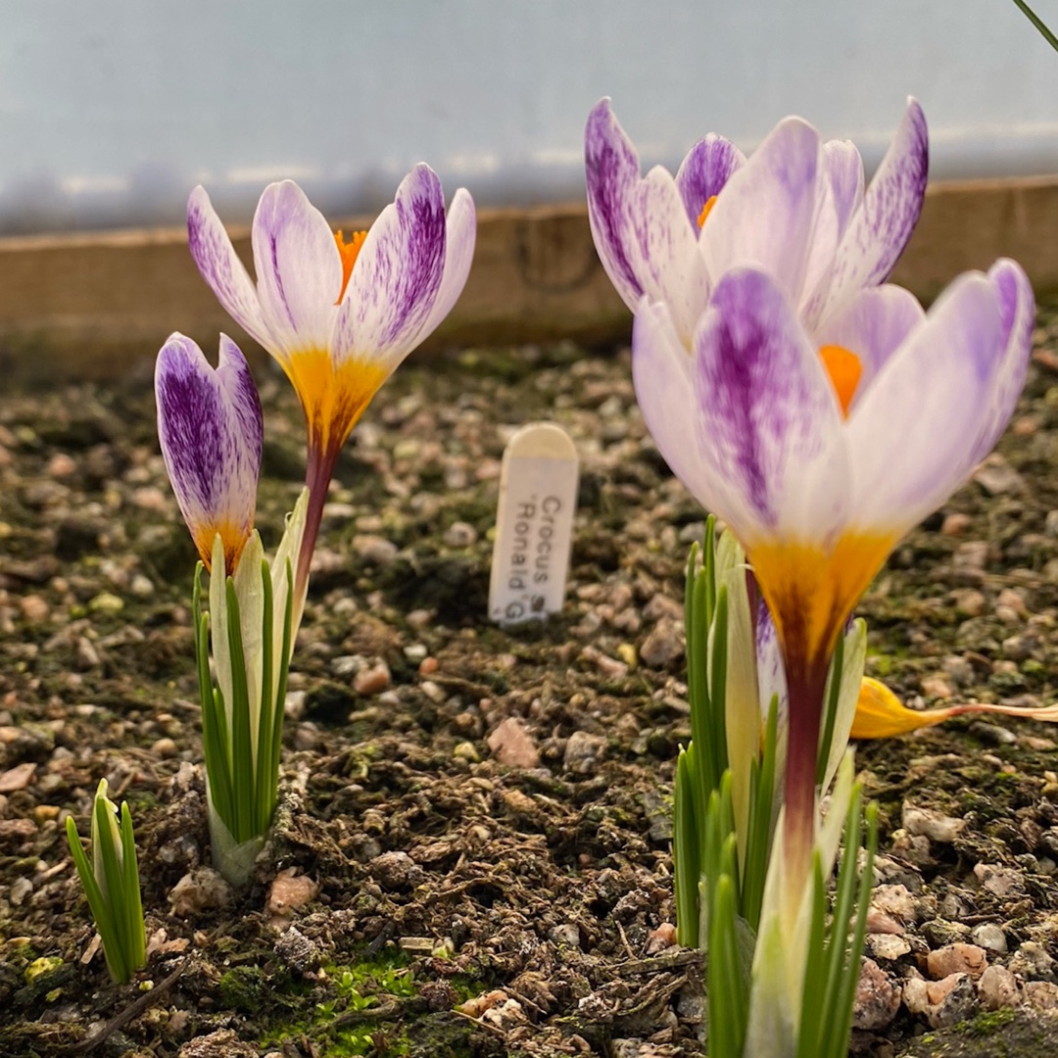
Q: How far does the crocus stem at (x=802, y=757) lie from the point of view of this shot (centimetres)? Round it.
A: 24 cm
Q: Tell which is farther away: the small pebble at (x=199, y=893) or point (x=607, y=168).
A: the small pebble at (x=199, y=893)
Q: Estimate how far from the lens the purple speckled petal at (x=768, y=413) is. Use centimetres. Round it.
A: 22 cm
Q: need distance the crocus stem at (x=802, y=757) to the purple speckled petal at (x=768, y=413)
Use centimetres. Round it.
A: 5 cm
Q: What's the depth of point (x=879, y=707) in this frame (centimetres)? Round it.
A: 34 cm
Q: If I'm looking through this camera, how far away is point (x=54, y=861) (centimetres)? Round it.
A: 34 cm
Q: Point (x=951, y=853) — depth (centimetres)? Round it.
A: 33 cm
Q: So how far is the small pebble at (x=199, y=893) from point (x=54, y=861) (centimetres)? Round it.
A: 4 cm
